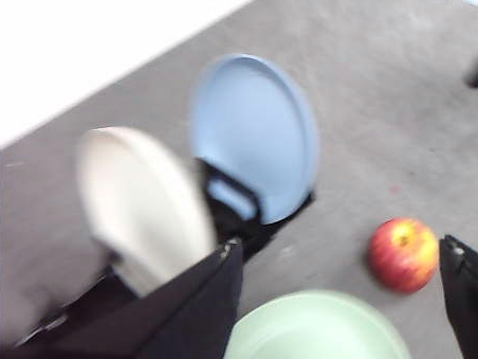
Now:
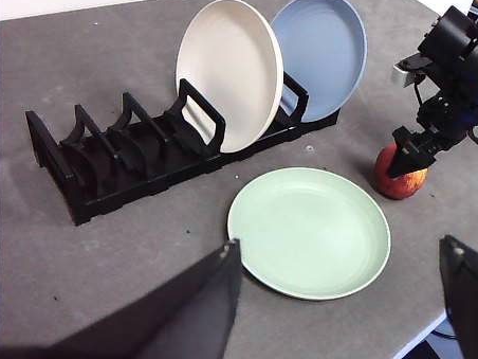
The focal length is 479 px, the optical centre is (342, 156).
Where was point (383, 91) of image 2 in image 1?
[365, 126]
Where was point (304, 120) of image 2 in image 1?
[268, 221]
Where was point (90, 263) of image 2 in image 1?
out of view
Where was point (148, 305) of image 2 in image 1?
on the gripper
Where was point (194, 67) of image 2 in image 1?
[109, 212]
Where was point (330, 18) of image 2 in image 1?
[258, 82]
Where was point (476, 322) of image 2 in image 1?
on the gripper
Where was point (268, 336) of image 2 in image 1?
out of view
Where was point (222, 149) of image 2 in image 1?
hidden
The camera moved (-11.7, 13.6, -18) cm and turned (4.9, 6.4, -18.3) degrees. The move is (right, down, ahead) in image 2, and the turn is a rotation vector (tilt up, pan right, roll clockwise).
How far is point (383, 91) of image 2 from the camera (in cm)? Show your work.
Same point in image 1: (365, 126)
Lens distortion: small
Corrected for the turn = (365, 126) rotated by (-4.9, -6.4, 18.3) degrees = (314, 167)
Parallax in y = 167 - 91 = 76 px
Pixels from centre = 167 - 156 = 11 px
Depth = (focal length * move down - pixels from centre * move ahead) / parallax = (479 * 13.6 - 11 * (-18)) / 76 = (6514.4 - (-198)) / 76 = 6712.4 / 76 = 88.3 cm
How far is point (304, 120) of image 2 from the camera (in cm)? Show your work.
Same point in image 1: (268, 221)
Lens distortion: small
Corrected for the turn = (268, 221) rotated by (-4.9, -6.4, 18.3) degrees = (187, 228)
Parallax in x = 187 - 304 = -117 px
Pixels from centre = 187 - 342 = -155 px
Depth = (focal length * move right - pixels from centre * move ahead) / parallax = (479 * (-11.7) - (-155) * (-18)) / (-117) = (-5604.3 - 2790) / (-117) = -8394.3 / (-117) = 71.7 cm
